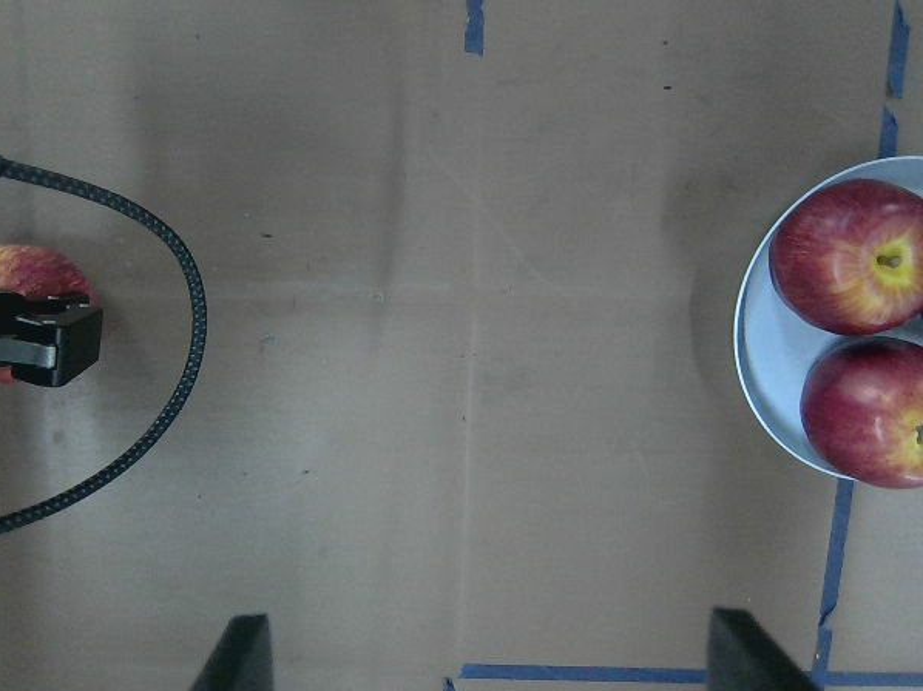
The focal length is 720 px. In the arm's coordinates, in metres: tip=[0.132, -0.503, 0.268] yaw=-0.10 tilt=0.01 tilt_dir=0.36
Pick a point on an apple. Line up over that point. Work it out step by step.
Apple: pixel (846, 255)
Going straight down, the gripper lands at: (452, 425)
Gap right in the picture: about 0.189 m
Gap up in the picture: about 0.091 m
Picture right, in the arm's axes = (cos(yaw), sin(yaw)) = (cos(-0.10), sin(-0.10)) = (0.995, -0.100)
Picture up, in the arm's axes = (-sin(yaw), cos(yaw)) = (0.100, 0.995)
Move = gap right * picture right + gap up * picture up = 0.189 * (0.995, -0.100) + 0.091 * (0.100, 0.995) = (0.197, 0.072) m
Goal = tip + move = (0.132, -0.503) + (0.197, 0.072) = (0.329, -0.431) m
Distance to move = sqrt(0.197^2 + 0.072^2) = 0.210 m
Lined up before the move (within 0.02 m)? 0.210 >= 0.02, so no
